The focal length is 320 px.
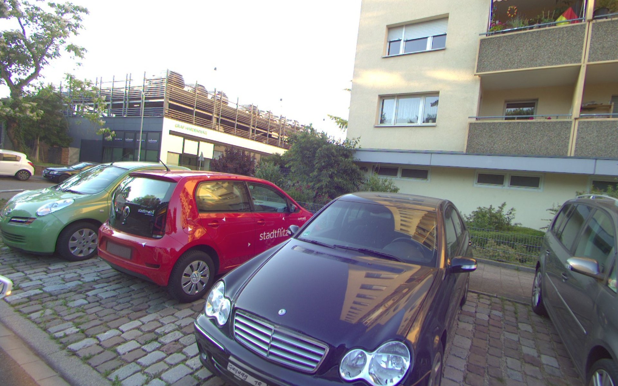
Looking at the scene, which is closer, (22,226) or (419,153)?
(22,226)

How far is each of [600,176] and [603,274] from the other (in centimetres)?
940

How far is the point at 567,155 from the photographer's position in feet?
30.9

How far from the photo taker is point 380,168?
1332 cm

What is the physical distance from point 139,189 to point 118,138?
31.6 m

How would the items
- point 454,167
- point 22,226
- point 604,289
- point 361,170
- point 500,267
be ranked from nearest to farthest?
point 604,289 → point 22,226 → point 500,267 → point 454,167 → point 361,170

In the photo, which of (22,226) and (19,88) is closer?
(22,226)

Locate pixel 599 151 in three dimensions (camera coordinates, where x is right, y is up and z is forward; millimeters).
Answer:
(8232, 1363, 9051)

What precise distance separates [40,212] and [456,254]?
18.2 feet

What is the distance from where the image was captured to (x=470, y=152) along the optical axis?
35.7 ft

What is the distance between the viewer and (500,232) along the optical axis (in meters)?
8.98

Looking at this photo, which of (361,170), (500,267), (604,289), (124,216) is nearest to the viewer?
(604,289)

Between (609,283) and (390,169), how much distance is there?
1093cm

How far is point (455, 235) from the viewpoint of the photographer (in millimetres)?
3289

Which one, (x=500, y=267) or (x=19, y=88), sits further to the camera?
(x=19, y=88)

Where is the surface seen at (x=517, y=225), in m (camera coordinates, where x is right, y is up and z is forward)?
(6.81, -0.75, 10.46)

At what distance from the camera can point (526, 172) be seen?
33.8 ft

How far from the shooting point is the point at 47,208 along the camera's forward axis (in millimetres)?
4721

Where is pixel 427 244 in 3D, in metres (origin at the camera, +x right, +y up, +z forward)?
(1.37, -0.48, 3.69)

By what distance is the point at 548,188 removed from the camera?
32.9 ft

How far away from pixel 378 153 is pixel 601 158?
21.4 ft

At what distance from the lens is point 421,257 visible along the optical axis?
2.76m

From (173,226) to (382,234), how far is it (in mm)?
2517
